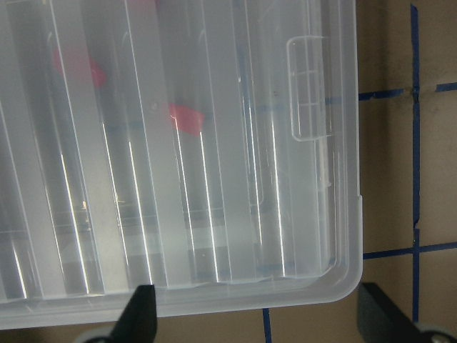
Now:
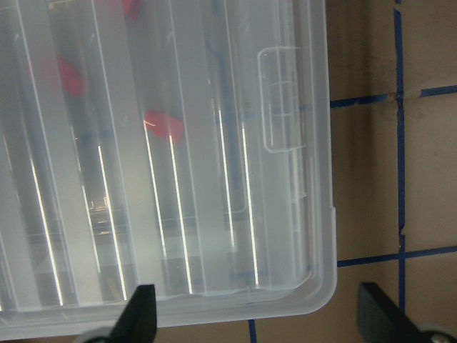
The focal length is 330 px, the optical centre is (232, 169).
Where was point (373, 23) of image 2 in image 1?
[391, 20]
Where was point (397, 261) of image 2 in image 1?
[411, 255]
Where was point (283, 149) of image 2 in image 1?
[310, 138]
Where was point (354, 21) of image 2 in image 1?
[372, 17]
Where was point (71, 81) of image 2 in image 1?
[100, 73]
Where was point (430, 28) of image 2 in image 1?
[446, 25]
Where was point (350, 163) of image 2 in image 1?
[366, 157]
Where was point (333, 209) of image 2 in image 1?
[360, 197]
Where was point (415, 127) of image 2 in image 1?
[430, 122]
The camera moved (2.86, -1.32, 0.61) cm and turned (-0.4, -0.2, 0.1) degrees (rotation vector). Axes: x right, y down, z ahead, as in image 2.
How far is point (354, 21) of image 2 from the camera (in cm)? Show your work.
In image 1: (372, 17)
Lens distortion: small
With the camera's turn undone = (372, 17) rotated by (0.4, 0.2, -0.1) degrees = (374, 14)
Shift in x = 374 − 354 = 20 px
Pixels from centre = 374 − 232 = 142 px
Depth = (focal length × move right − pixels from centre × move ahead) ÷ shift = (330 × 2.86 − 142 × 0.61) ÷ 20 = (943.8 − 86.62) ÷ 20 = 857.18 ÷ 20 = 42.9 cm
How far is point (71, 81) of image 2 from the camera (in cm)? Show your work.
In image 1: (100, 73)
Lens distortion: small
With the camera's turn undone = (100, 73) rotated by (0.4, 0.2, -0.1) degrees = (101, 71)
Shift in x = 101 − 71 = 30 px
Pixels from centre = 101 − 232 = -131 px
Depth = (focal length × move right − pixels from centre × move ahead) ÷ shift = (330 × 2.86 − (-131) × 0.61) ÷ 30 = (943.8 − (-79.91)) ÷ 30 = 1023.71 ÷ 30 = 34.1 cm
